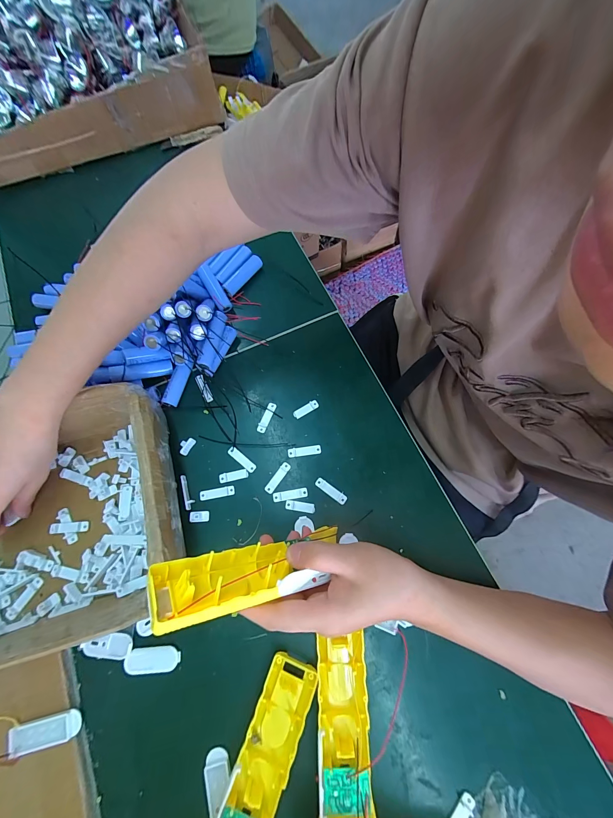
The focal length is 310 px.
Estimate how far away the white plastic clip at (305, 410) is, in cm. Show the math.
Opposite edges: (293, 416), (317, 402)
Real size ≈ 3.3 cm
Apparent size = √((317 - 293)² + (416 - 402)²) = 28 px
Depth = focal length × real size / apparent size = 310 × 3.3 / 28 = 36.5 cm
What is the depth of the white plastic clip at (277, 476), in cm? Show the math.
Opposite edges: (288, 463), (267, 492)
Real size ≈ 4.0 cm
Apparent size = √((288 - 267)² + (492 - 463)²) = 36 px
Depth = focal length × real size / apparent size = 310 × 4.0 / 36 = 34.4 cm
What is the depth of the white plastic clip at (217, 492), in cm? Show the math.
Opposite edges: (199, 497), (234, 489)
Real size ≈ 3.9 cm
Apparent size = √((234 - 199)² + (497 - 489)²) = 36 px
Depth = focal length × real size / apparent size = 310 × 3.9 / 36 = 33.6 cm
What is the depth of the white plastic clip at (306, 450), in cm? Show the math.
Opposite edges: (287, 453), (321, 449)
Real size ≈ 3.8 cm
Apparent size = √((321 - 287)² + (453 - 449)²) = 34 px
Depth = focal length × real size / apparent size = 310 × 3.8 / 34 = 34.6 cm
